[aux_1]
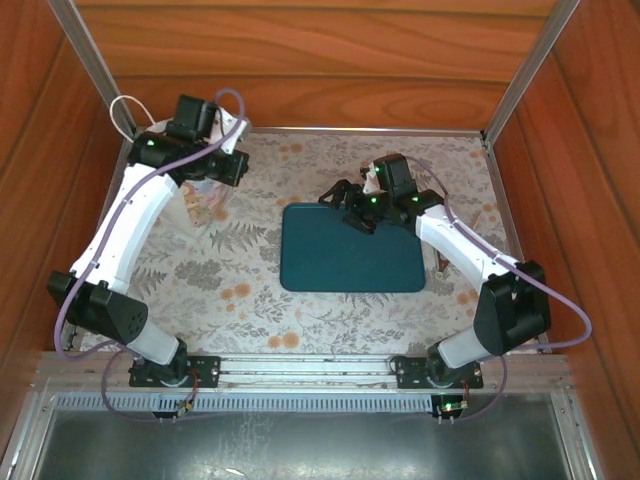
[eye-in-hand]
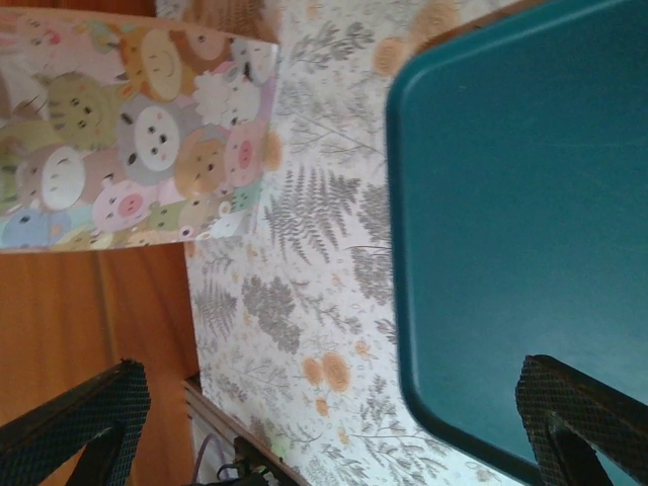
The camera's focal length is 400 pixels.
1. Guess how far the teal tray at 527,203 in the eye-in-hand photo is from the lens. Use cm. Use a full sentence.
Along the camera's viewing axis, the teal tray at 527,203 in the eye-in-hand photo is 22.2 cm out.
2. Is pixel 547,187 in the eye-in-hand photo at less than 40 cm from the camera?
yes
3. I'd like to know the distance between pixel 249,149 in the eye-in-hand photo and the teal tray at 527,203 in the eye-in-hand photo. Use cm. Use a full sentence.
The direct distance between pixel 249,149 in the eye-in-hand photo and the teal tray at 527,203 in the eye-in-hand photo works out to 28.7 cm.
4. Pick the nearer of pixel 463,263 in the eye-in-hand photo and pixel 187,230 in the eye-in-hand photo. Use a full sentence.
Pixel 463,263 in the eye-in-hand photo and pixel 187,230 in the eye-in-hand photo differ in depth, and the closer of them is pixel 463,263 in the eye-in-hand photo.
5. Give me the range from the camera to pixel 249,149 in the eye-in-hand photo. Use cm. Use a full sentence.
The camera sees pixel 249,149 in the eye-in-hand photo at a depth of 41.8 cm.
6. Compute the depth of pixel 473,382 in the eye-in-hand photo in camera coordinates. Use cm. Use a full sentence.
In camera coordinates, pixel 473,382 in the eye-in-hand photo has a depth of 26.6 cm.
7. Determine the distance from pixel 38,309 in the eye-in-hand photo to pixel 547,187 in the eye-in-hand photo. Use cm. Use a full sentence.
The distance from pixel 38,309 in the eye-in-hand photo to pixel 547,187 in the eye-in-hand photo is 68.4 cm.
